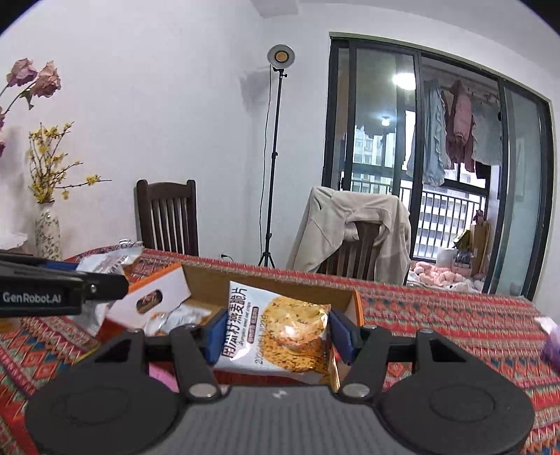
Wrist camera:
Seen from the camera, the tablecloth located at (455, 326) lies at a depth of forty-two centimetres.
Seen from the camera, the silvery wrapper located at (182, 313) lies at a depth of thirty-nine centimetres.
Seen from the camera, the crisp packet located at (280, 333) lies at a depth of twelve centimetres.
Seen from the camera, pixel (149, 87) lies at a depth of seventy-eight centimetres.
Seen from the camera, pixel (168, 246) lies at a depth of one hundred six centimetres.
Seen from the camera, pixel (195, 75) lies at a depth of one hundred four centimetres.
